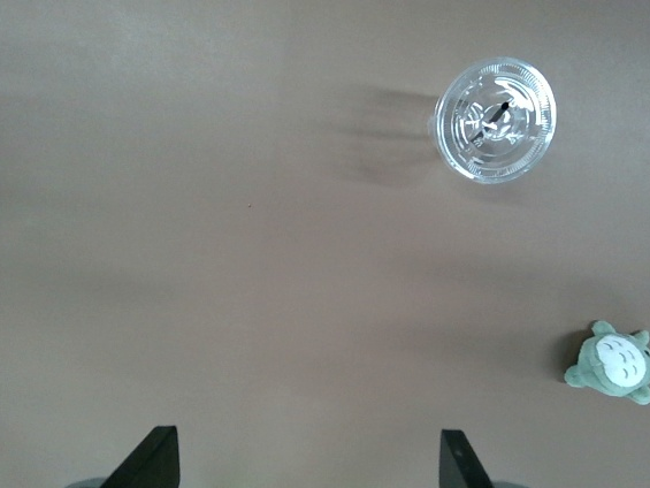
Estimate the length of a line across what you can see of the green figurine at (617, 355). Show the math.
Actual size ≈ 7.6 cm
Endpoints: (607, 394), (623, 334)
Size in the image = √((623 - 607)² + (394 - 334)²) = 62 px
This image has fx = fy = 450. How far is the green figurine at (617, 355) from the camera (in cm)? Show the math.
Distance from the camera = focal length × actual size / size in the image = 450 × 7.6 / 62 = 55.2 cm
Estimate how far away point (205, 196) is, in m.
0.51
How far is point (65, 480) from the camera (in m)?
0.63
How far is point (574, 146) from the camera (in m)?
0.51
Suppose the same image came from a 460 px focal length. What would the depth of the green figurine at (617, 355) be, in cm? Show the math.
Distance from the camera = focal length × actual size / size in the image = 460 × 7.6 / 62 = 56.4 cm
